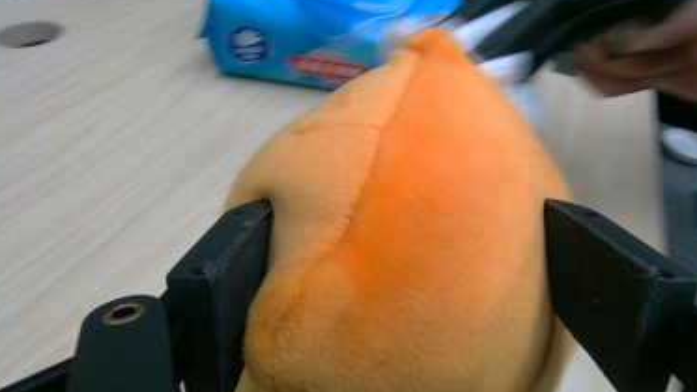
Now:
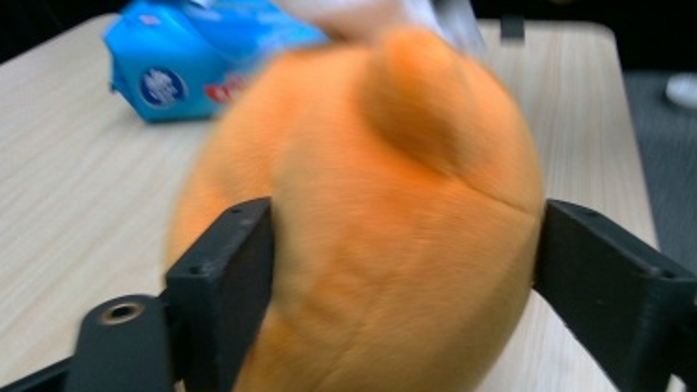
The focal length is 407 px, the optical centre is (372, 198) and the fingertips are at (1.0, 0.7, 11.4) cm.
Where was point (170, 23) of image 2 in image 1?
out of view
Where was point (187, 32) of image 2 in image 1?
[286, 0]
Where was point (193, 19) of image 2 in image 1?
out of view
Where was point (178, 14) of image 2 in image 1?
out of view
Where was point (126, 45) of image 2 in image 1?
out of view
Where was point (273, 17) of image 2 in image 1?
[369, 5]
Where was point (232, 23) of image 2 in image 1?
[331, 1]
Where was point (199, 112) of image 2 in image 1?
[275, 77]
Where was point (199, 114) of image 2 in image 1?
[274, 78]
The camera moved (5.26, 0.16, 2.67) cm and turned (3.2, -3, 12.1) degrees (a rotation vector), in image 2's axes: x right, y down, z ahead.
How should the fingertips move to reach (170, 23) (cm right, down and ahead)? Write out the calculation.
In image 1: out of view, so can't triangulate
Depth ≈ 27.5 cm
Right of the camera ≈ -13.7 cm
Down from the camera ≈ -12.0 cm
From the fingertips = (right, down, depth) - fingertips = (-13.7, -12.0, 27.5) - (1.0, 0.7, 11.4) = (-14.7, -12.7, 16.1) cm
If I closed now, would that point be between the fingertips? no
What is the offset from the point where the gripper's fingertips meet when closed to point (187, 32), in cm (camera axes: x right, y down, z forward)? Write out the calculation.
In image 1: (286, 0)
Lens distortion: small
Without the rotation = (286, 0) rotated by (-3.2, 3, -12.1) degrees = (274, 49)
Disparity in x = 274 - 187 = 87 px
Pixels from centre = 274 - 372 = -98 px
Depth = (focal length × move right - pixels from centre × move ahead) / disparity = (407 × 5.26 - (-98) × 2.67) / 87 = (2140.82 - (-261.66)) / 87 = 2402.48 / 87 = 27.6 cm
Right of the camera = (x - centre x) × depth / focal length = (187 - 372) × 27.6 / 407 = -12.5 cm
Down from the camera = (y - centre y) × depth / focal length = (32 - 198) × 27.6 / 407 = -11.3 cm
From the fingertips = (right, down, depth) - fingertips = (-12.5, -11.3, 27.6) - (1.0, 0.7, 11.4) = (-13.5, -12.0, 16.2) cm
If I closed now, would that point be between the fingertips? no
